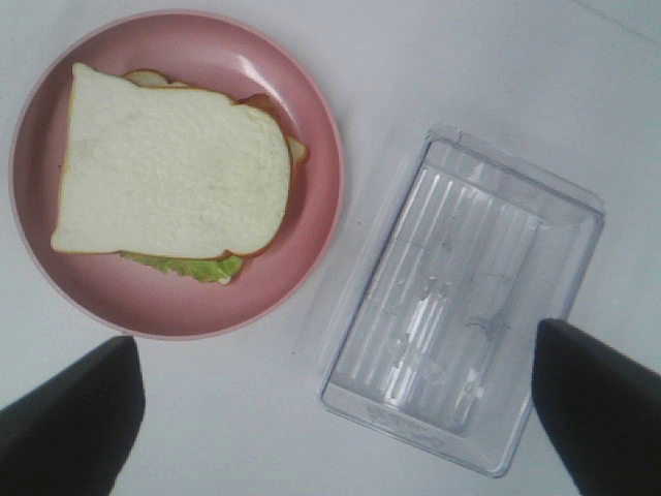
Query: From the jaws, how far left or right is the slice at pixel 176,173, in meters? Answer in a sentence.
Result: The left/right gap between the gripper fingers and the slice at pixel 176,173 measures 0.089 metres left.
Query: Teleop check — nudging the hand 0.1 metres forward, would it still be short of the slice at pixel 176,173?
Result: Yep.
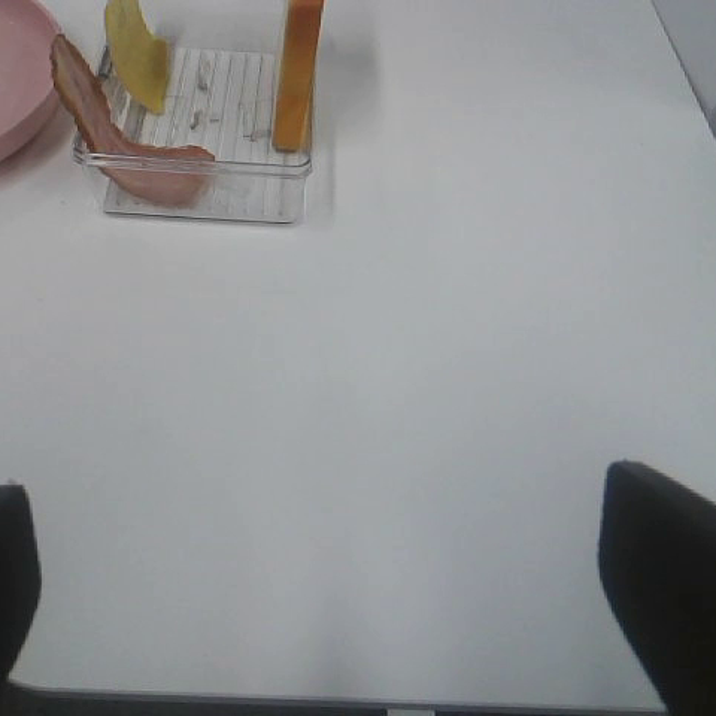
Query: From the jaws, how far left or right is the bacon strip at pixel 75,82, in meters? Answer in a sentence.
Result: The left/right gap between the gripper fingers and the bacon strip at pixel 75,82 measures 0.120 metres left.
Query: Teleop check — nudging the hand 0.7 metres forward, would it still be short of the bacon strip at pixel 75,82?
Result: Nope.
